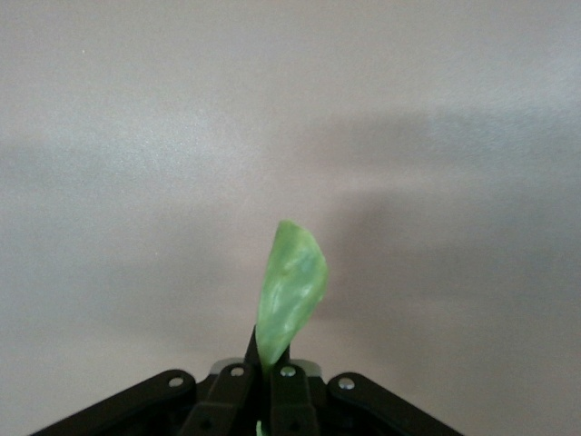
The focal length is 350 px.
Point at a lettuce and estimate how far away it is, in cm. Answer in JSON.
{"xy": [290, 291], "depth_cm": 13.9}
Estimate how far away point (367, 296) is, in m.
0.237
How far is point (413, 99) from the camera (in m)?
0.210
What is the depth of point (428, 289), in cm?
23.3
